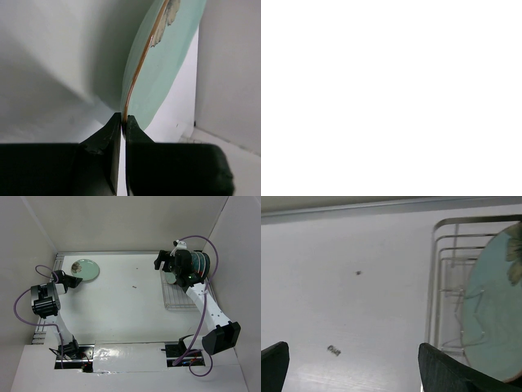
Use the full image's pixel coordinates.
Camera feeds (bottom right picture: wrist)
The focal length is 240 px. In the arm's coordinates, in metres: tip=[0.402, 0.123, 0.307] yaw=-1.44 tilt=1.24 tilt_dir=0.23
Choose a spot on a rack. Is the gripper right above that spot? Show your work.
Rack: at (444, 253)
Going straight down, the gripper lands at: (405, 384)
Offset right in the picture ≈ 0.090 m
Offset up in the picture ≈ 0.243 m
Picture right, in the arm's axes = (cos(yaw), sin(yaw)) = (cos(-1.44), sin(-1.44)) = (0.130, -0.991)
Picture up, in the arm's axes = (-sin(yaw), cos(yaw)) = (0.991, 0.130)
Move = offset right × picture right + offset up × picture up = 0.090 × (0.130, -0.991) + 0.243 × (0.991, 0.130) = (0.253, -0.058) m
Goal = tip + move = (0.402, 0.123) + (0.253, -0.058) = (0.655, 0.065) m
Length of the move = √(0.253² + (-0.058)²) = 0.260 m
Lined up (within 0.02 m)? 0.260 ≥ 0.02, so no
